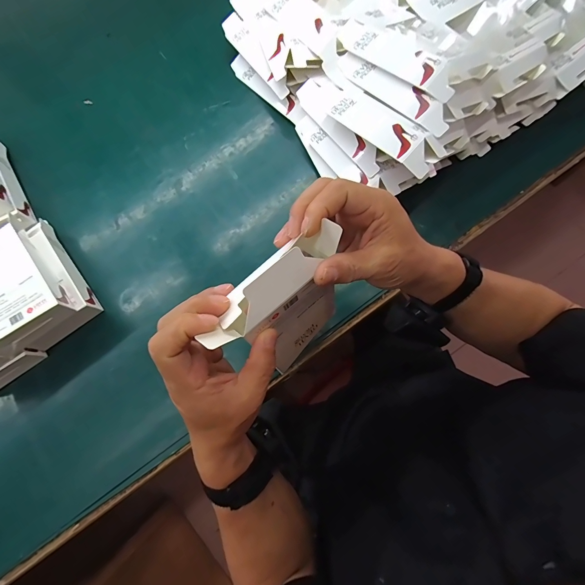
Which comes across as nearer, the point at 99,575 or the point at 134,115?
the point at 134,115

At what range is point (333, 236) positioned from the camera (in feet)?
0.775

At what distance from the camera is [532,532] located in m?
0.167

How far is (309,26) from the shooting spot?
46.2 cm

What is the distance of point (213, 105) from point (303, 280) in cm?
45.6

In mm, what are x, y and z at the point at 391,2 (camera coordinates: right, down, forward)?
(151, -439, 467)

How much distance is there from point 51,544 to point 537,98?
90.1 cm

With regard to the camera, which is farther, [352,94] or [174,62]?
[174,62]

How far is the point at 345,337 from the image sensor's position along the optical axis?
755 mm

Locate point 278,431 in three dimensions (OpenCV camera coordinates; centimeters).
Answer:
(-1.4, 14.2, 31.4)

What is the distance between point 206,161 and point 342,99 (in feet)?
0.757

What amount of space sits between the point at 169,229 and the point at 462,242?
43.9 centimetres

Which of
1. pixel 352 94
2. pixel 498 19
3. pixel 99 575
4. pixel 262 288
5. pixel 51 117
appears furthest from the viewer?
pixel 99 575

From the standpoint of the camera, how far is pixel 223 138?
51.4 cm

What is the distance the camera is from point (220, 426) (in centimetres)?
24.3

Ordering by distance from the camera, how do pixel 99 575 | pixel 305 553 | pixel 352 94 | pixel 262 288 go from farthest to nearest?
pixel 99 575, pixel 352 94, pixel 305 553, pixel 262 288

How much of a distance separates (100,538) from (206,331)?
82.7 centimetres

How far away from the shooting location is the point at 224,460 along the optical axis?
267 millimetres

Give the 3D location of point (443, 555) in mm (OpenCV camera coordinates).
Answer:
(91, 158, 185)

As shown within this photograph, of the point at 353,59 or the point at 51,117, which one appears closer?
the point at 353,59

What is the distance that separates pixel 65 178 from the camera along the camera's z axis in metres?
0.517

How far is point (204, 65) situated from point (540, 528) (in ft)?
2.367

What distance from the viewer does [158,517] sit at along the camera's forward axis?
0.862m
